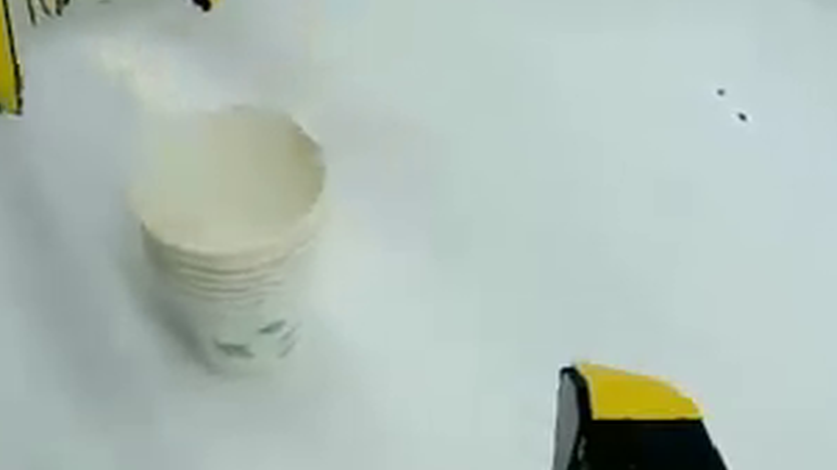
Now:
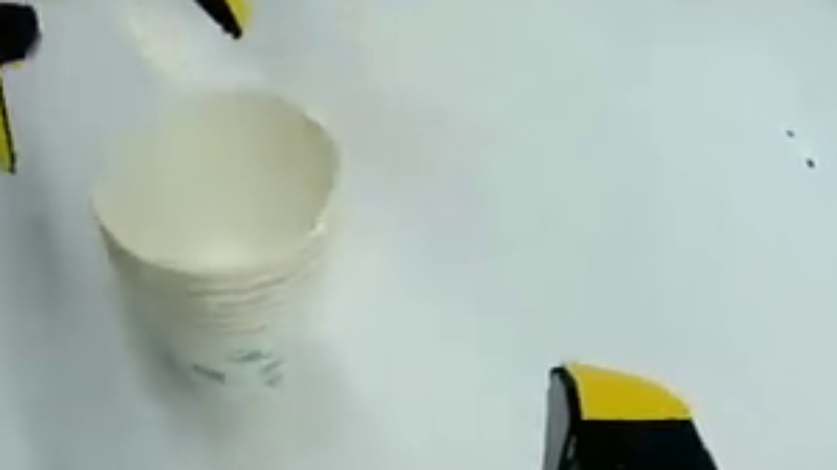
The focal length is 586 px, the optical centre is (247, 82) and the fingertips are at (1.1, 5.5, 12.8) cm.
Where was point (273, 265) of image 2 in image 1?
[273, 247]
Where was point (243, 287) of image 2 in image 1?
[249, 268]
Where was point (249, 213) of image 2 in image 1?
[257, 205]
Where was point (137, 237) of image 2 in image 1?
[166, 231]
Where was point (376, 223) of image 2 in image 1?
[362, 218]
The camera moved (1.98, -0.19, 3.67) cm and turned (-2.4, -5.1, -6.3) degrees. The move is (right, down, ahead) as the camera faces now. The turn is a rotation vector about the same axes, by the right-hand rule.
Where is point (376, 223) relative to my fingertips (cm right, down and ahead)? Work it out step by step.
Match in image 1: (362, 218)
Lens distortion: too large to triangulate
Estimated depth ~ 29.0 cm
Right of the camera ~ 6.6 cm
Down from the camera ~ 7.3 cm
Offset = (right, down, depth) - fingertips = (6.6, 7.3, 29.0) - (1.1, 5.5, 12.8) = (5.5, 1.8, 16.2) cm
Between the fingers? no
